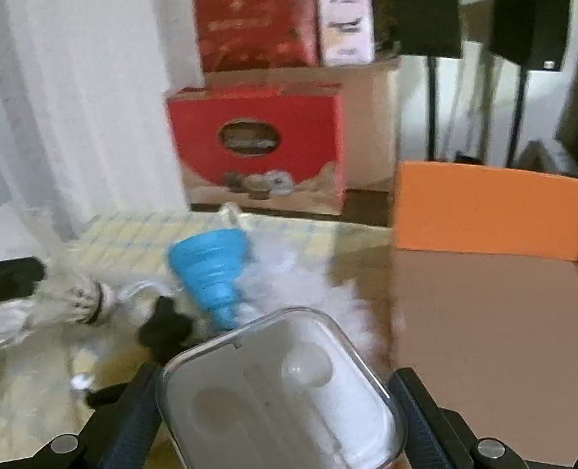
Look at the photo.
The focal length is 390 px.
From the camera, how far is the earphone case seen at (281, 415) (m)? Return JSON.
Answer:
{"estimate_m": 0.097}
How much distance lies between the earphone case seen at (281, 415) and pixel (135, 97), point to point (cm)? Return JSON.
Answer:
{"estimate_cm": 54.5}
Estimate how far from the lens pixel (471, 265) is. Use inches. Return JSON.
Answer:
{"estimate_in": 13.4}
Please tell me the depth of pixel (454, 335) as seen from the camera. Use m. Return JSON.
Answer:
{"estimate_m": 0.278}
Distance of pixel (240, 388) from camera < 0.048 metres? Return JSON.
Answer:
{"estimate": false}
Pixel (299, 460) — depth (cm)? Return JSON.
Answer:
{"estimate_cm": 8.7}
